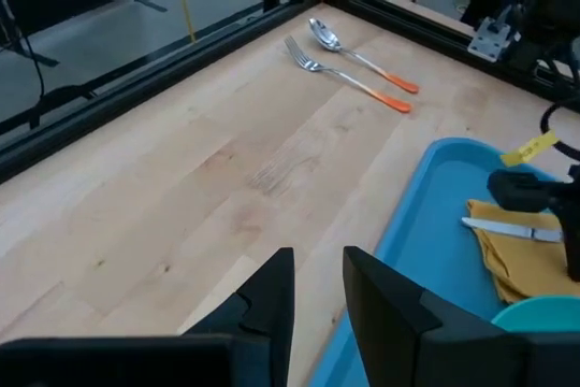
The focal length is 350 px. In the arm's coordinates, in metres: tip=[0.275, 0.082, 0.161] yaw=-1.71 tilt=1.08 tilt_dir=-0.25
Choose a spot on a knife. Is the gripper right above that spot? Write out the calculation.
Knife: pixel (515, 230)
Where the gripper would land: below the picture
Gap right in the picture ≈ 0.261 m
Gap up in the picture ≈ 0.152 m
Picture right, in the arm's axes = (cos(yaw), sin(yaw)) = (cos(-1.71), sin(-1.71)) = (-0.139, -0.990)
Picture up, in the arm's axes = (-sin(yaw), cos(yaw)) = (0.990, -0.139)
Move = gap right × picture right + gap up × picture up = 0.261 × (-0.139, -0.990) + 0.152 × (0.990, -0.139) = (0.114, -0.280) m
New position = tip + move = (0.275, 0.082) + (0.114, -0.280) = (0.389, -0.198) m
Distance to move = √(0.114² + (-0.280)²) = 0.302 m
Lined up (within 0.02 m)? 0.302 ≥ 0.02, so no
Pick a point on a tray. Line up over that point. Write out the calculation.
Tray: pixel (441, 263)
Where the gripper would land: below the picture
Gap right in the picture ≈ 0.174 m
Gap up in the picture ≈ 0.111 m
Picture right, in the arm's axes = (cos(yaw), sin(yaw)) = (cos(-1.71), sin(-1.71)) = (-0.139, -0.990)
Picture up, in the arm's axes = (-sin(yaw), cos(yaw)) = (0.990, -0.139)
Move = gap right × picture right + gap up × picture up = 0.174 × (-0.139, -0.990) + 0.111 × (0.990, -0.139) = (0.086, -0.188) m
New position = tip + move = (0.275, 0.082) + (0.086, -0.188) = (0.361, -0.106) m
Distance to move = √(0.086² + (-0.188)²) = 0.207 m
Lined up already (within 0.02 m)? 0.207 ≥ 0.02, so no
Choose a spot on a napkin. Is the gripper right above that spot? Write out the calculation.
Napkin: pixel (524, 262)
Where the gripper would land: below the picture
Gap right in the picture ≈ 0.257 m
Gap up in the picture ≈ 0.115 m
Picture right, in the arm's axes = (cos(yaw), sin(yaw)) = (cos(-1.71), sin(-1.71)) = (-0.139, -0.990)
Picture up, in the arm's axes = (-sin(yaw), cos(yaw)) = (0.990, -0.139)
Move = gap right × picture right + gap up × picture up = 0.257 × (-0.139, -0.990) + 0.115 × (0.990, -0.139) = (0.078, -0.270) m
New position = tip + move = (0.275, 0.082) + (0.078, -0.270) = (0.353, -0.188) m
Distance to move = √(0.078² + (-0.270)²) = 0.281 m
Lined up (within 0.02 m)? 0.281 ≥ 0.02, so no
